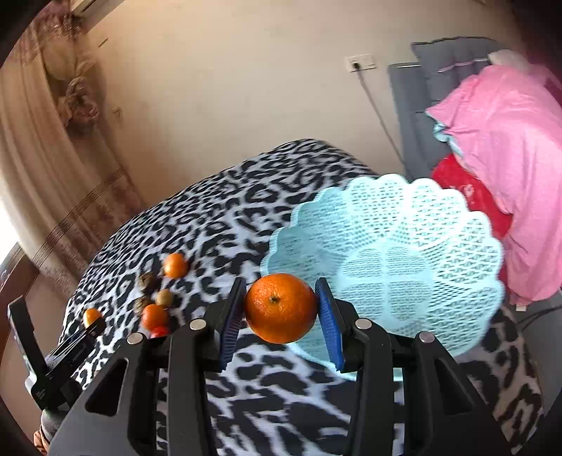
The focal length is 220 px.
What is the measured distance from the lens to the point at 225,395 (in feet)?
0.513

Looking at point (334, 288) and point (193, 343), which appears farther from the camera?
point (334, 288)

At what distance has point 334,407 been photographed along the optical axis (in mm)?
123

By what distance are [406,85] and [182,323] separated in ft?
4.478

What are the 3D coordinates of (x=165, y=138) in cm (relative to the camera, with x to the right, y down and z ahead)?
(-64.0, -52.3, 103.2)

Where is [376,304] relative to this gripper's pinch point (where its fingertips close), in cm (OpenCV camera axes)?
(9.0, 3.3, 5.0)

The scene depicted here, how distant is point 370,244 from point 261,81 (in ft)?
3.453

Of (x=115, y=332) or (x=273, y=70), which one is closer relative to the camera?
(x=115, y=332)

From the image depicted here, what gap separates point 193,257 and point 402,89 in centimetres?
127.9

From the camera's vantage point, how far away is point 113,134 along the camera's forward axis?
944 millimetres

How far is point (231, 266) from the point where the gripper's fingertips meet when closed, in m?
0.170

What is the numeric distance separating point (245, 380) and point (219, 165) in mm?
1162

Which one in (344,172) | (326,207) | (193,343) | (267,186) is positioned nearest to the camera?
(193,343)

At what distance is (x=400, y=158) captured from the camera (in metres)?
1.184

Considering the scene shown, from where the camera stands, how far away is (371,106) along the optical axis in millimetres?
998

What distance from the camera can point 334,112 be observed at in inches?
40.49

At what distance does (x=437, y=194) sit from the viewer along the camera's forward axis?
0.183 meters

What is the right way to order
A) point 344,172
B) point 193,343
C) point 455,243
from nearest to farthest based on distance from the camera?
point 193,343
point 455,243
point 344,172

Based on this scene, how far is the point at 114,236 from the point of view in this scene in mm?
536

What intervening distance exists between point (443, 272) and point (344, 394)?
145 millimetres

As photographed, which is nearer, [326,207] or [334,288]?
[334,288]

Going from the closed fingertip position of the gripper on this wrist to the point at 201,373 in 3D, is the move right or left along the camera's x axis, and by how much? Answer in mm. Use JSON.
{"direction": "left", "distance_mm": 26}

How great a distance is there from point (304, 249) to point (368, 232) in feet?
0.271

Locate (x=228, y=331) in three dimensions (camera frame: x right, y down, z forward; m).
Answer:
(-0.020, 0.040, 0.077)

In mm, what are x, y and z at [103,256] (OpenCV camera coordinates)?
(-506, 77, 471)

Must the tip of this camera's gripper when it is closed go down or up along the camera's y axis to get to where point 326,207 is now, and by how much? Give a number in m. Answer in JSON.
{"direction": "up", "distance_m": 0.063}

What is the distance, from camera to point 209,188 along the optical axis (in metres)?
0.513
